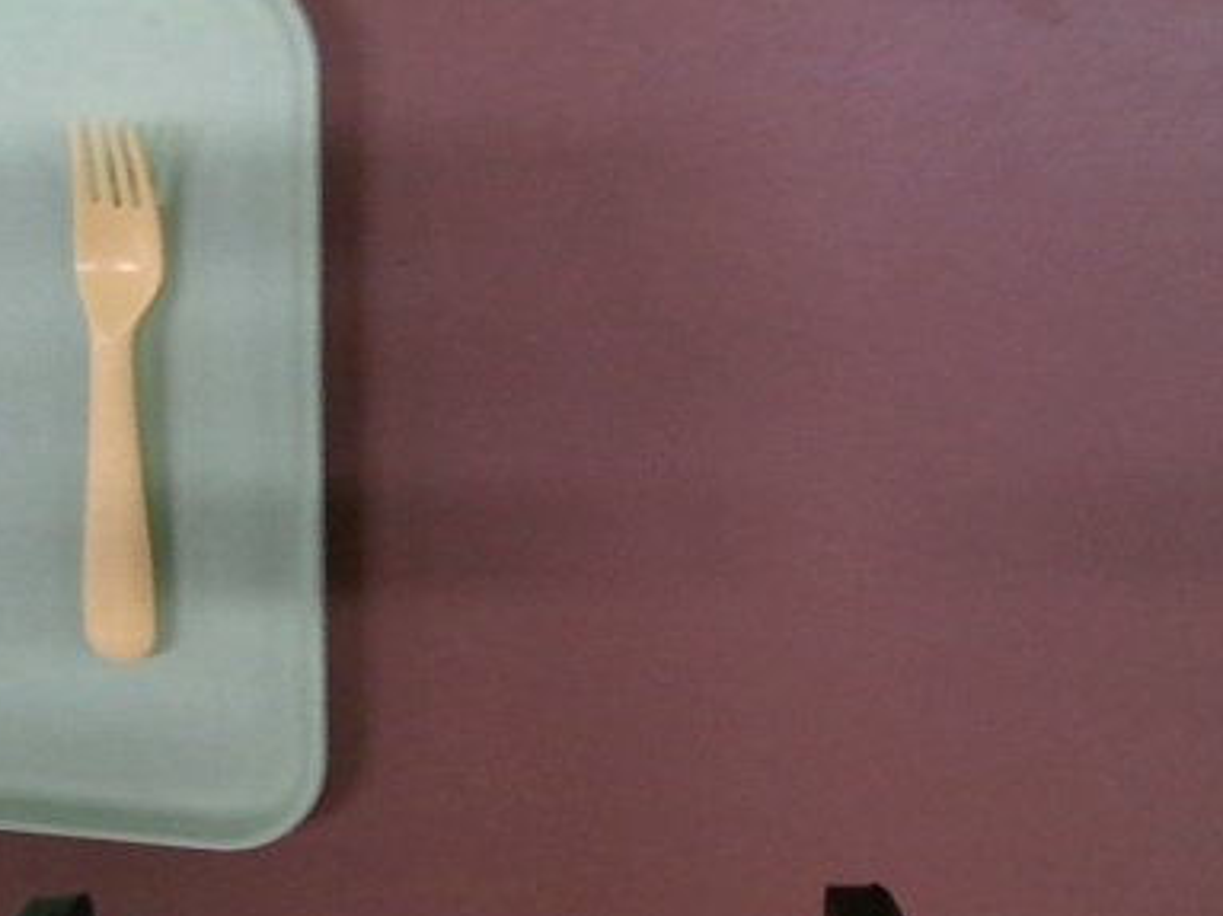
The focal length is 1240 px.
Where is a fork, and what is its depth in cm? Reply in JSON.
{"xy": [122, 263], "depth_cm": 33.9}
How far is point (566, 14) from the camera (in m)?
0.31
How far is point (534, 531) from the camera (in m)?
0.35
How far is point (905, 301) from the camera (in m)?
0.33
